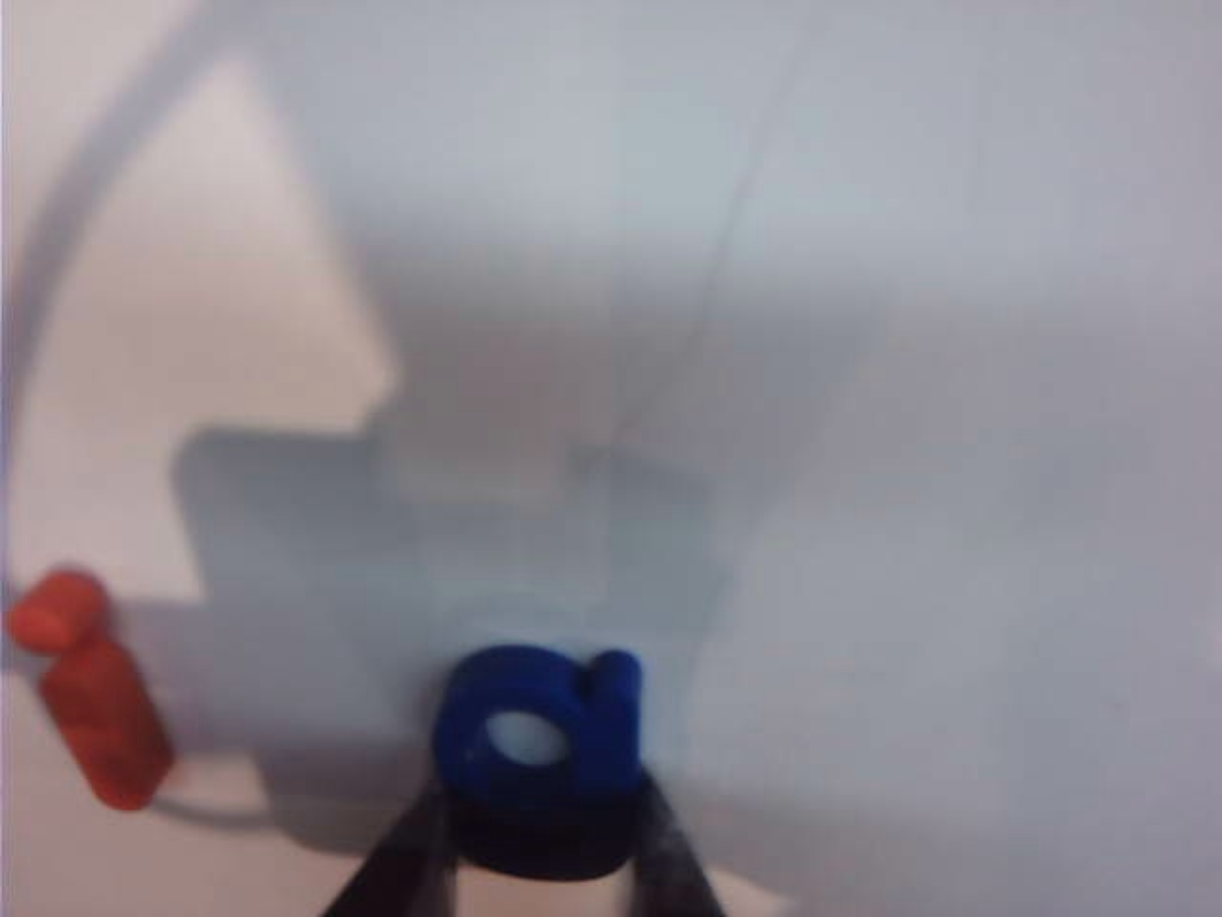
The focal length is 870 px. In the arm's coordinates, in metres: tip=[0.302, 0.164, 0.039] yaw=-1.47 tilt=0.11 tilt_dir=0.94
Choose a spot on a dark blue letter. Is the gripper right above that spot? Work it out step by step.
Dark blue letter: at (539, 755)
Going straight down, the gripper lands at: (540, 793)
Offset right in the image: about -0.001 m
Offset up in the image: about 0.002 m
Image right, in the arm's axes = (cos(yaw), sin(yaw)) = (cos(-1.47), sin(-1.47)) = (0.101, -0.995)
Image up, in the arm's axes = (-sin(yaw), cos(yaw)) = (0.995, 0.101)
Move = offset right * image right + offset up * image up = -0.001 * (0.101, -0.995) + 0.002 * (0.995, 0.101) = (0.002, 0.001) m
Goal = tip + move = (0.302, 0.164) + (0.002, 0.001) = (0.304, 0.165) m
Distance to move = sqrt(0.002^2 + 0.001^2) = 0.002 m
Lined up (within 0.02 m)? 0.002 < 0.02, so yes
